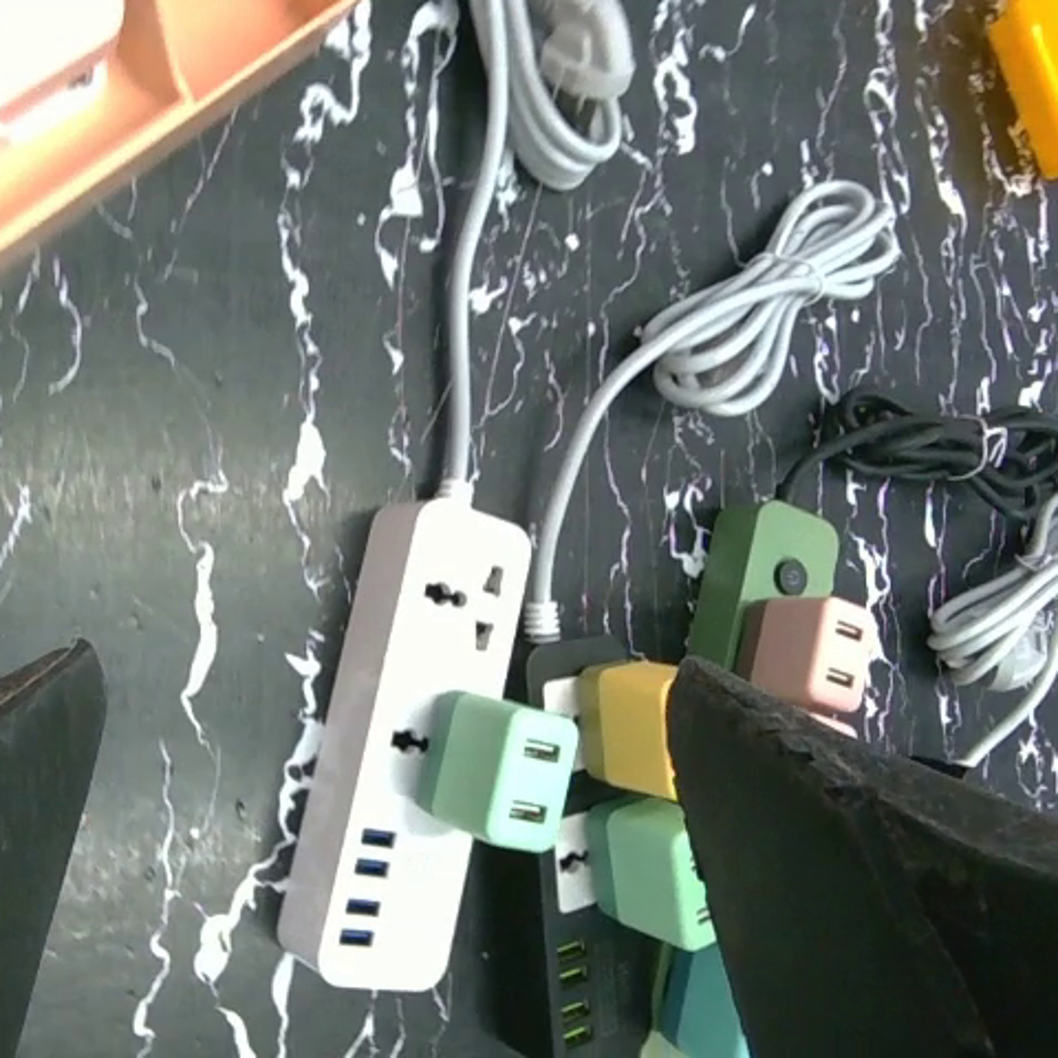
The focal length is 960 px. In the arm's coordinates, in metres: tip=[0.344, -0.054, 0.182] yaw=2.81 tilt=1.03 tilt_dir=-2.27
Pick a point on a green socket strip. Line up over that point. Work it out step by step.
Green socket strip: at (774, 545)
Where the gripper would land: (98, 618)
Offset right in the image ~ 0.273 m
Offset up in the image ~ 0.028 m
Image right, in the arm's axes = (cos(yaw), sin(yaw)) = (cos(2.81), sin(2.81)) = (-0.946, 0.326)
Image up, in the arm's axes = (-sin(yaw), cos(yaw)) = (-0.326, -0.946)
Move = offset right * image right + offset up * image up = 0.273 * (-0.946, 0.326) + 0.028 * (-0.326, -0.946) = (-0.267, 0.063) m
Target = tip + move = (0.344, -0.054) + (-0.267, 0.063) = (0.077, 0.009) m
Distance to move = sqrt((-0.267)**2 + 0.063**2) = 0.274 m
Lined up before the move (within 0.02 m)? 0.274 >= 0.02, so no
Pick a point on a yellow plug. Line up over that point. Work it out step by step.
Yellow plug: at (624, 688)
Where the gripper would land: (98, 618)
Offset right in the image ~ 0.163 m
Offset up in the image ~ -0.024 m
Image right, in the arm's axes = (cos(yaw), sin(yaw)) = (cos(2.81), sin(2.81)) = (-0.946, 0.326)
Image up, in the arm's axes = (-sin(yaw), cos(yaw)) = (-0.326, -0.946)
Move = offset right * image right + offset up * image up = 0.163 * (-0.946, 0.326) + (-0.024) * (-0.326, -0.946) = (-0.146, 0.076) m
Target = tip + move = (0.344, -0.054) + (-0.146, 0.076) = (0.198, 0.022) m
Distance to move = sqrt((-0.146)**2 + 0.076**2) = 0.165 m
Lined up before the move (within 0.02 m)? 0.165 >= 0.02, so no
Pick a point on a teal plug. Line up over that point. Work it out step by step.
Teal plug: at (501, 743)
Where the gripper would land: (98, 618)
Offset right in the image ~ 0.096 m
Offset up in the image ~ -0.035 m
Image right, in the arm's axes = (cos(yaw), sin(yaw)) = (cos(2.81), sin(2.81)) = (-0.946, 0.326)
Image up, in the arm's axes = (-sin(yaw), cos(yaw)) = (-0.326, -0.946)
Move = offset right * image right + offset up * image up = 0.096 * (-0.946, 0.326) + (-0.035) * (-0.326, -0.946) = (-0.079, 0.064) m
Target = tip + move = (0.344, -0.054) + (-0.079, 0.064) = (0.265, 0.010) m
Distance to move = sqrt((-0.079)**2 + 0.064**2) = 0.102 m
Lined up before the move (within 0.02 m)? 0.102 >= 0.02, so no
